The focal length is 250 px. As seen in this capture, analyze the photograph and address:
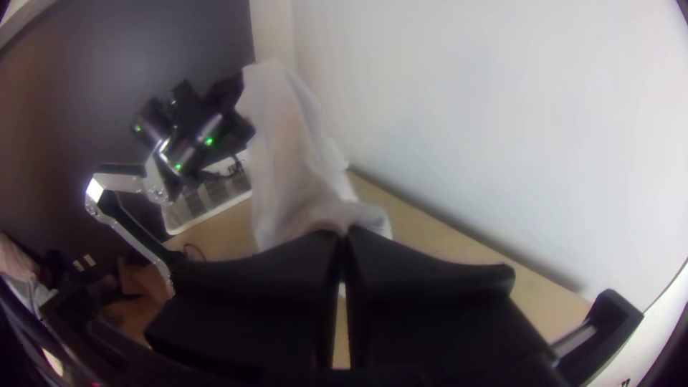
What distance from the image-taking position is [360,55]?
2.729 ft

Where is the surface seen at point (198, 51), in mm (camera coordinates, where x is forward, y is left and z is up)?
(1269, 949, 729)

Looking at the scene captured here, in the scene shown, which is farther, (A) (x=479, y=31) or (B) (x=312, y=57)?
(B) (x=312, y=57)

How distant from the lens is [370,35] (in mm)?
761

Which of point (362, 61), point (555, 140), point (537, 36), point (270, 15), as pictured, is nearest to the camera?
point (537, 36)

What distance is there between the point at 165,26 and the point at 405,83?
1.453m

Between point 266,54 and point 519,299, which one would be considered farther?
point 266,54

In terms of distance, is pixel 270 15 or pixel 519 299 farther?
pixel 270 15

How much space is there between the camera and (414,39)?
648mm

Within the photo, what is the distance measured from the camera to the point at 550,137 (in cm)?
44.9

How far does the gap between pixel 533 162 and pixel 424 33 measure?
47.0 cm

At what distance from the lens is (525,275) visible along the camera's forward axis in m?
0.477

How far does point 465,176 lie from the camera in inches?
27.55

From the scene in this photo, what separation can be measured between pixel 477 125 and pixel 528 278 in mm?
451

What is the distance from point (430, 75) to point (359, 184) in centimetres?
44.9

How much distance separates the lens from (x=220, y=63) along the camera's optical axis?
1.412 meters

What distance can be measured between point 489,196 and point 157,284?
3.467 ft

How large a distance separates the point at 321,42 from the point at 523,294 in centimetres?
114.2

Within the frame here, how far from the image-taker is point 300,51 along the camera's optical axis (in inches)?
43.27

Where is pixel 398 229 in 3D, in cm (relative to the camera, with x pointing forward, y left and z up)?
(68.9, -15.7, -19.0)

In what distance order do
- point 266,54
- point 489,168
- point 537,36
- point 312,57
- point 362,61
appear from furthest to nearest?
point 266,54 > point 312,57 > point 362,61 > point 489,168 > point 537,36

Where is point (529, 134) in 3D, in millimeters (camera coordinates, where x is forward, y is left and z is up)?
(496, -471, 77)

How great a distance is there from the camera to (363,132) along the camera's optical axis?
98.0cm
